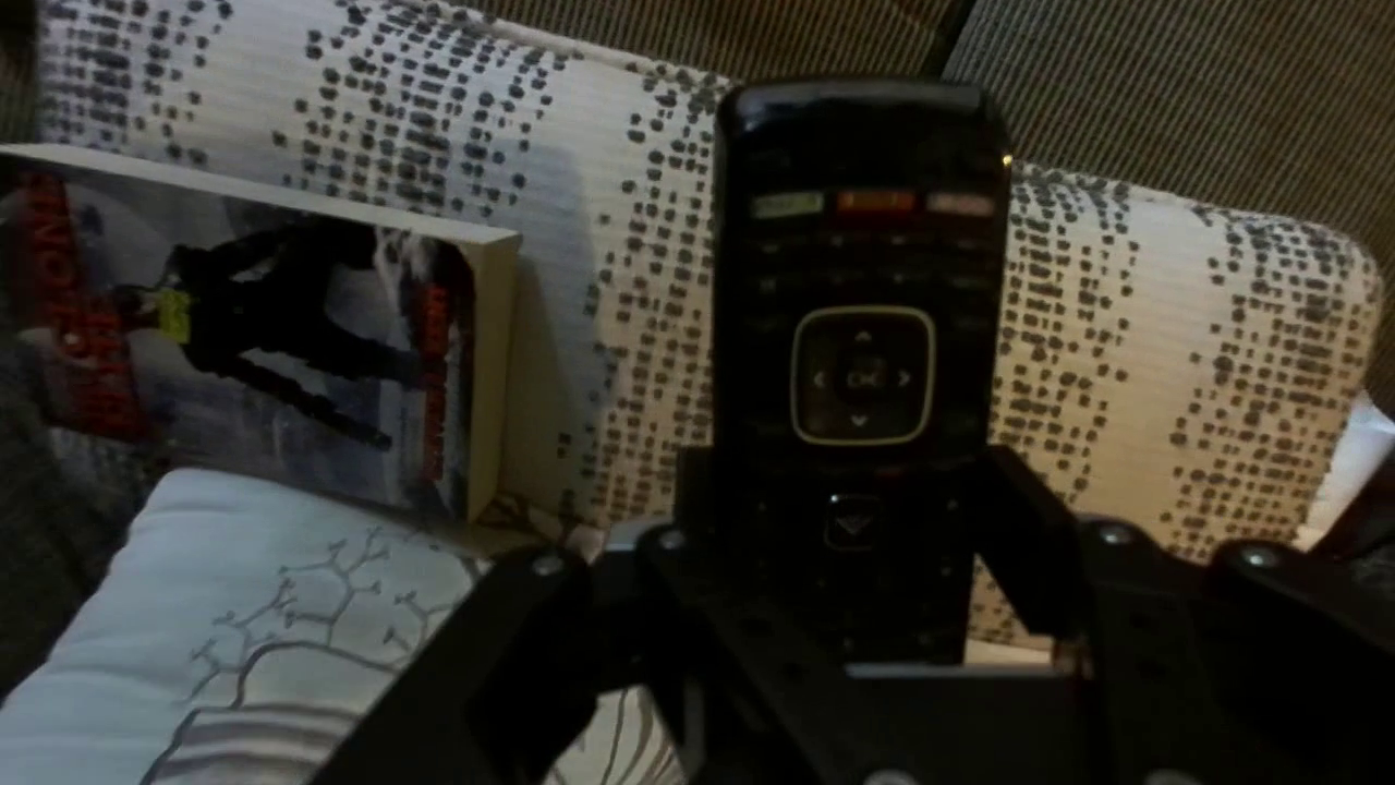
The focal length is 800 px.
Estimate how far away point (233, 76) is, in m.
0.29
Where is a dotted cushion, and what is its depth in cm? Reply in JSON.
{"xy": [1189, 309], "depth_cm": 32.0}
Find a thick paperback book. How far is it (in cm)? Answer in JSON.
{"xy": [264, 325], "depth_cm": 27.5}
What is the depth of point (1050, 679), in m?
0.10
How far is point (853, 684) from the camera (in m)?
0.08
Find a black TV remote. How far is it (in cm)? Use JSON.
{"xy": [864, 161], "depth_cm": 13.9}
